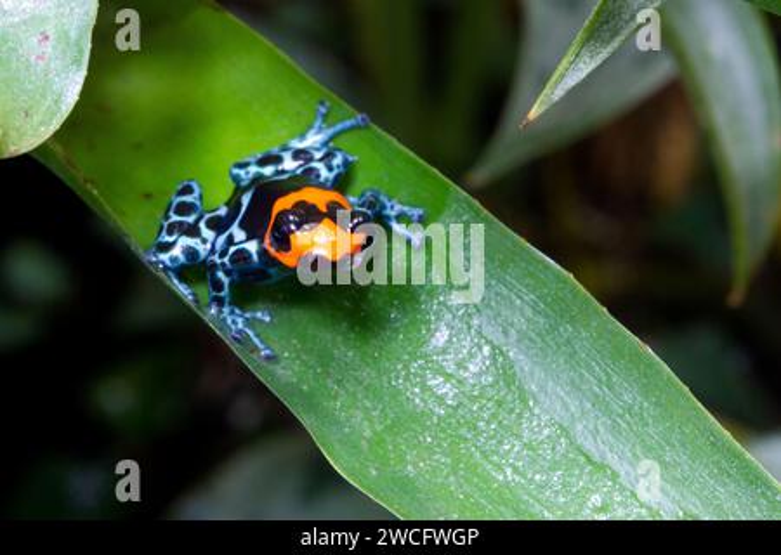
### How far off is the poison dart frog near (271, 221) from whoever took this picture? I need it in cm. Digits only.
12.7

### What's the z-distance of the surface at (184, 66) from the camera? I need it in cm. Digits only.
12.6

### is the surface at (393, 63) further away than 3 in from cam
Yes

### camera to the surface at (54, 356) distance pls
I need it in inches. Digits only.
7.1

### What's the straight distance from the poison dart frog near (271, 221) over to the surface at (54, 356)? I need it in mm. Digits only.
61

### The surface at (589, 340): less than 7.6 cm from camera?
No

